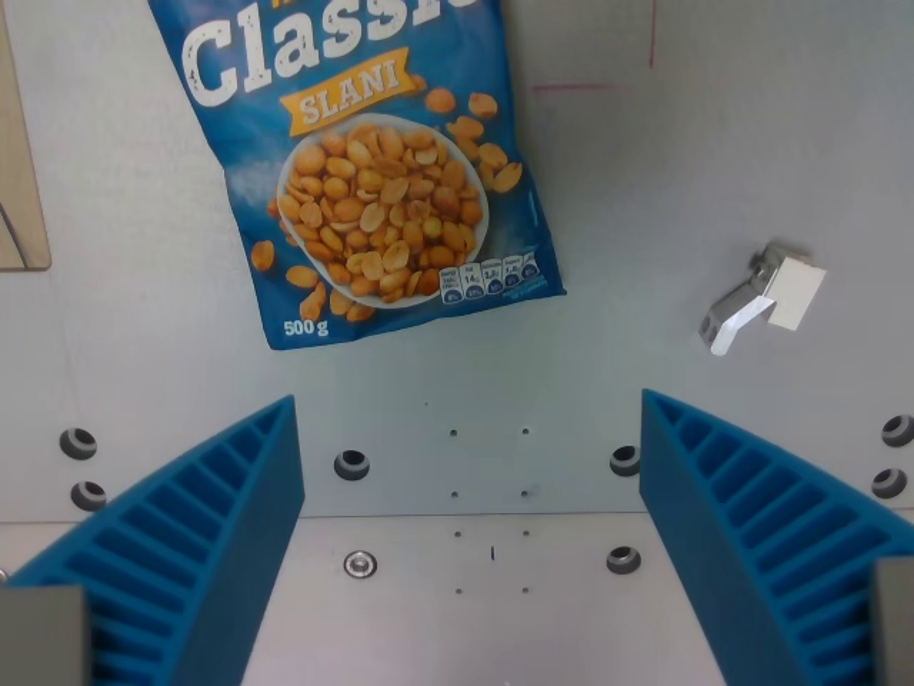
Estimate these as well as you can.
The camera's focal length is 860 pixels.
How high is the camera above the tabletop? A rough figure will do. around 38 cm
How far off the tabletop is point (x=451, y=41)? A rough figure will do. around 4 cm
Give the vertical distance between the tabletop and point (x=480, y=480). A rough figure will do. around 0 cm
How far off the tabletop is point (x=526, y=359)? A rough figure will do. around 0 cm
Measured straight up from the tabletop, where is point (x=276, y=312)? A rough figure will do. around 2 cm
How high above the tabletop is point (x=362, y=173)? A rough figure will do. around 3 cm
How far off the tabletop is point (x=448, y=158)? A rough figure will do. around 3 cm
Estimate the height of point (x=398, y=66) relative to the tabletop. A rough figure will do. around 4 cm
